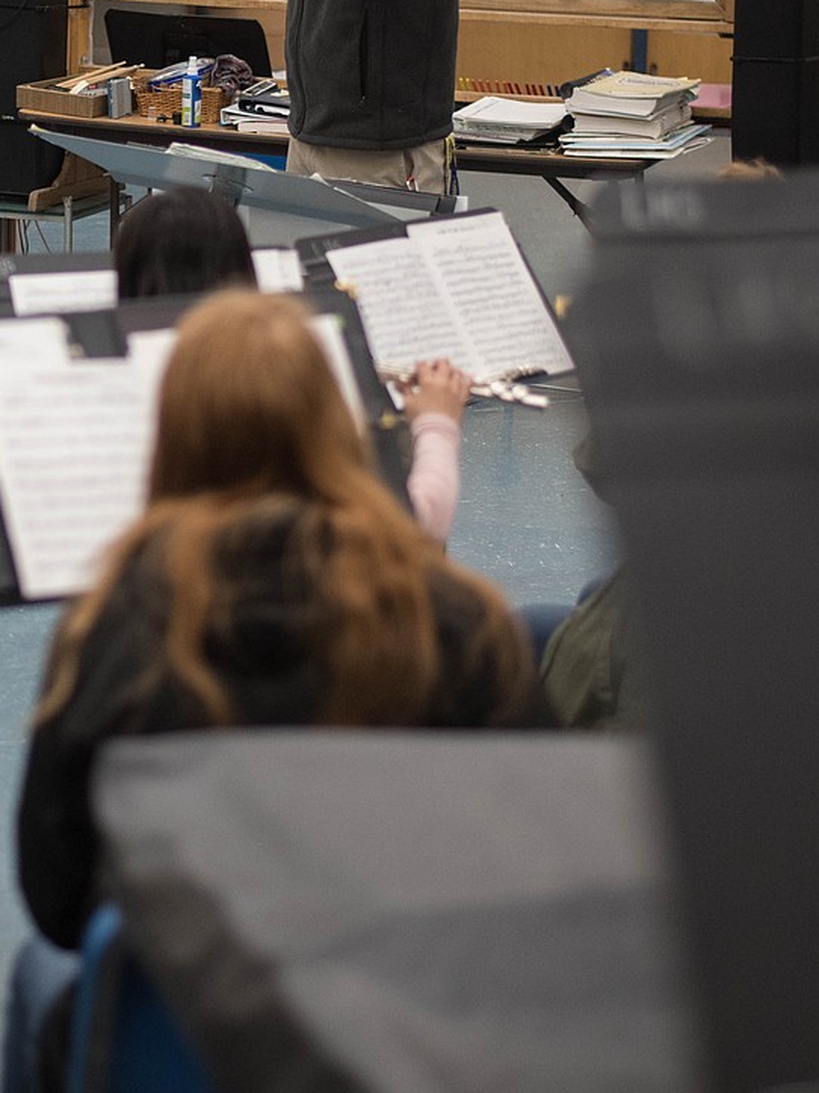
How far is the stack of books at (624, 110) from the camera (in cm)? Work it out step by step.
Endpoints: (570, 119), (706, 128)
Actual span: about 33.5 cm
Span in the image = sqrt((706 - 570)^2 + (128 - 119)^2) = 136 px
Focal length: about 2470 px
Depth = focal length * actual span / span in the image = 2470 * 33.5 / 136 = 608.4 cm
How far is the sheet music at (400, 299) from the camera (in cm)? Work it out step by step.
Endpoints: (404, 238), (469, 375)
Actual span: about 22.3 cm
Span in the image = sqrt((469 - 404)^2 + (375 - 238)^2) = 152 px
Depth = focal length * actual span / span in the image = 2470 * 22.3 / 152 = 362.4 cm
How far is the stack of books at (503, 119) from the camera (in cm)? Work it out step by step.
Endpoints: (454, 115), (565, 125)
Actual span: about 27.2 cm
Span in the image = sqrt((565 - 454)^2 + (125 - 115)^2) = 111 px
Depth = focal length * actual span / span in the image = 2470 * 27.2 / 111 = 605.3 cm
